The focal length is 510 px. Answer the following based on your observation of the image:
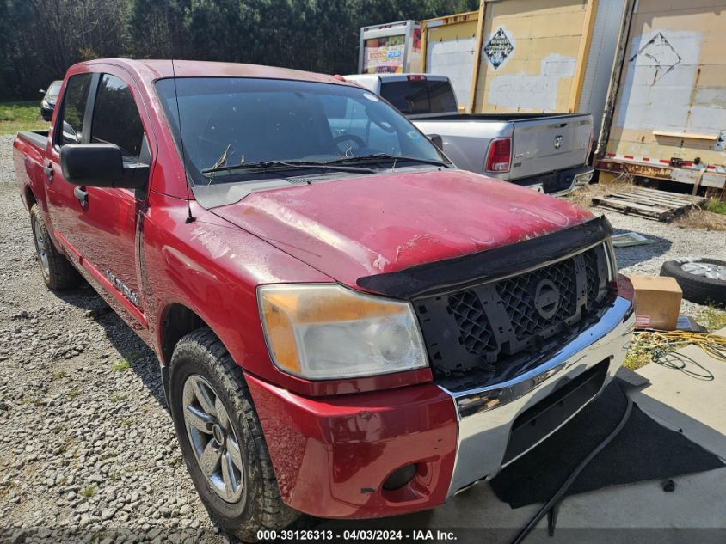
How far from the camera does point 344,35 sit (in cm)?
3212

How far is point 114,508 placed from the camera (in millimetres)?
2214

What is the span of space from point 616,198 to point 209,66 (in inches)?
274

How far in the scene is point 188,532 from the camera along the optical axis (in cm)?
211

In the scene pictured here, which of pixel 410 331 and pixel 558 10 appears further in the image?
pixel 558 10

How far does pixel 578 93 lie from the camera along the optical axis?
8901mm

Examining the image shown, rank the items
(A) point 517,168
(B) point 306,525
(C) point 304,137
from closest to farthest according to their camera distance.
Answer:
(B) point 306,525 → (C) point 304,137 → (A) point 517,168

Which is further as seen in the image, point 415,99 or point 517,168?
point 415,99

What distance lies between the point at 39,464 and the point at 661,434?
315 centimetres

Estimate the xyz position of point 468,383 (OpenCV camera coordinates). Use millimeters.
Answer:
(326, 346, 1576)

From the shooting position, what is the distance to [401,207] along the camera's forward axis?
2037 mm

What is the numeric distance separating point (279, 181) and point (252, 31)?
30.7m

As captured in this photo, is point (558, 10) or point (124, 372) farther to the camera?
point (558, 10)

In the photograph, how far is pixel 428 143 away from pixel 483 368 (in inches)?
78.2

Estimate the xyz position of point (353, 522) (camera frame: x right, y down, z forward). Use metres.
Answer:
(-0.04, 1.06, 2.16)

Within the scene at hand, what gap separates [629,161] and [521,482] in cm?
788

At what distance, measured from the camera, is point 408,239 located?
1.76 m

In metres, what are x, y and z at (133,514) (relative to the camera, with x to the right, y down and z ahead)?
(-0.99, 1.04, 2.19)

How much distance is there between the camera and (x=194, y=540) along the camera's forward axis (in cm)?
207

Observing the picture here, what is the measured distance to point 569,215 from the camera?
7.38ft

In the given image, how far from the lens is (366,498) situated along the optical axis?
153 centimetres

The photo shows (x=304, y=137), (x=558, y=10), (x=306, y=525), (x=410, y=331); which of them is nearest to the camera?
(x=410, y=331)

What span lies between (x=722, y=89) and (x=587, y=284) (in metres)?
7.23
